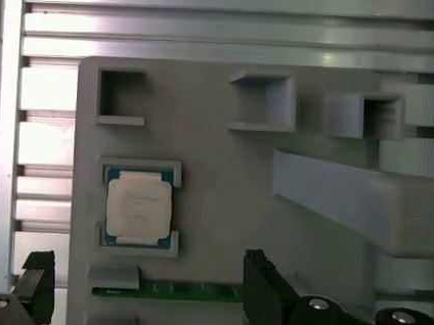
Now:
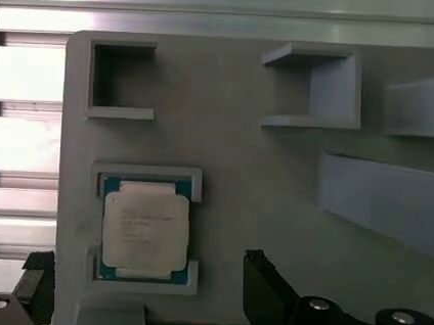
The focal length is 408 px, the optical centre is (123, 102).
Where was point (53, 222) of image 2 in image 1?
[68, 203]
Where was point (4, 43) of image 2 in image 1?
[29, 64]
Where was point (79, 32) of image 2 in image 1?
[88, 57]
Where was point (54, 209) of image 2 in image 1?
[69, 193]
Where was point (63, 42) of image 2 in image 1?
[76, 64]
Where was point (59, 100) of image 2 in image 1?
[73, 110]
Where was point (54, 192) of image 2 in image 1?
[69, 180]
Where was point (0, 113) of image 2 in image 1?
[26, 119]
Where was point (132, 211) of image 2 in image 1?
[129, 193]
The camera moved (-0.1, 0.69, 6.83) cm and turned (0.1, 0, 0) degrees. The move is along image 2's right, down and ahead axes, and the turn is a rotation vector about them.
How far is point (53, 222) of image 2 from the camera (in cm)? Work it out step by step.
In image 1: (68, 203)
Lens distortion: small
With the camera's turn undone = (68, 203) rotated by (-0.1, 0, 0) degrees = (68, 204)
Disparity in y = 204 − 222 = -18 px
Pixels from centre = 204 − 102 = 102 px
Depth = (focal length × move down − pixels from centre × move ahead) ÷ disparity = (408 × 0.69 − 102 × 6.83) ÷ (-18) = (281.52 − 696.66) ÷ (-18) = -415.14 ÷ (-18) = 23.1 cm
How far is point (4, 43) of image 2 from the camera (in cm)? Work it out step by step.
In image 1: (29, 64)
Lens distortion: small
With the camera's turn undone = (29, 64) rotated by (-0.1, 0, 0) degrees = (29, 65)
Disparity in x = 29 − 4 = 25 px
Pixels from centre = 29 − 123 = -94 px
Depth = (focal length × move right − pixels from centre × move ahead) ÷ disparity = (408 × (-0.1) − (-94) × 6.83) ÷ 25 = (-40.8 − (-642.02)) ÷ 25 = 601.22 ÷ 25 = 24.0 cm
